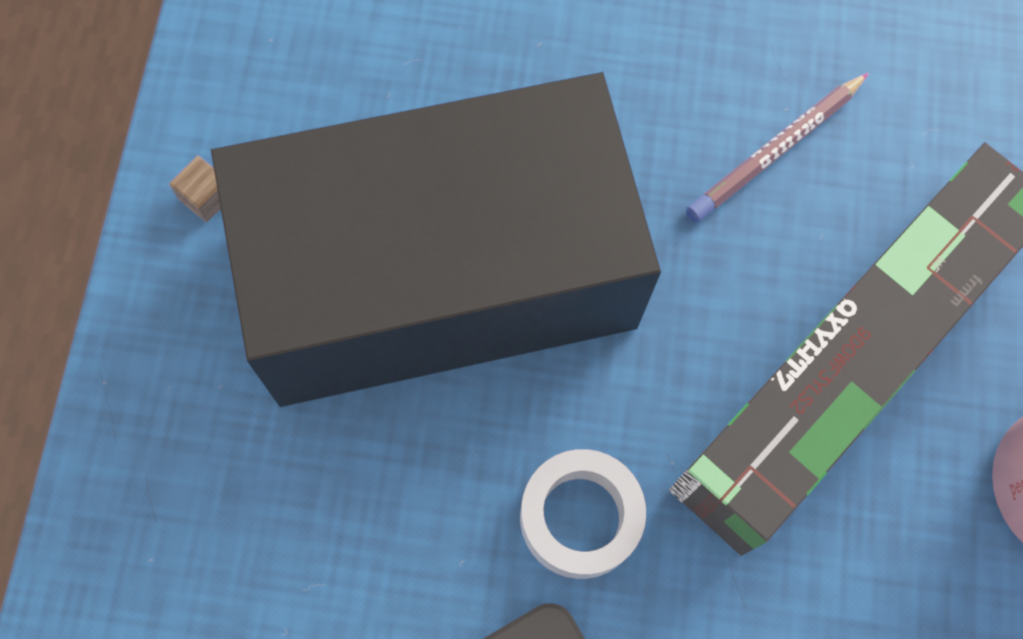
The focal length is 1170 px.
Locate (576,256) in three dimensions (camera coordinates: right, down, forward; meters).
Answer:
(0.024, -0.023, 0.435)

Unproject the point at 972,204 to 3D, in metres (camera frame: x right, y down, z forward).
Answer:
(0.186, -0.047, 0.473)

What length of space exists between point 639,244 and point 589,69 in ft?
0.448

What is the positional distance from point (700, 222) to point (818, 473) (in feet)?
0.435

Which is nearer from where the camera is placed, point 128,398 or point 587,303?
point 587,303

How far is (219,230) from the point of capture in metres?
0.513

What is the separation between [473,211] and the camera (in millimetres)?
439

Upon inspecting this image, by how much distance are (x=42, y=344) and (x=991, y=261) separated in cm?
113.5

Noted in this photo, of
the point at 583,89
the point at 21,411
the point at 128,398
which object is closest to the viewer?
the point at 583,89

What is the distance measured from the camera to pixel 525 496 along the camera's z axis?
1.513ft

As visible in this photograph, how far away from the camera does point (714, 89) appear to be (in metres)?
0.539

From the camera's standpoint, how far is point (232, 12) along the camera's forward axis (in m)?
0.546

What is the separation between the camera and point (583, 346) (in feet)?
1.641

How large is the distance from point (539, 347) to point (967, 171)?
0.189m

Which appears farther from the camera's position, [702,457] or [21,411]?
[21,411]

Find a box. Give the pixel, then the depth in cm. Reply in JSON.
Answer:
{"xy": [434, 238], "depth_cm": 43.6}

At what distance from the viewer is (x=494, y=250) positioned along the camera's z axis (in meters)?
0.435

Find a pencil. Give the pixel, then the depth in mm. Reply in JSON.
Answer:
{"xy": [772, 150], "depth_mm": 522}

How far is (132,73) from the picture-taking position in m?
1.446
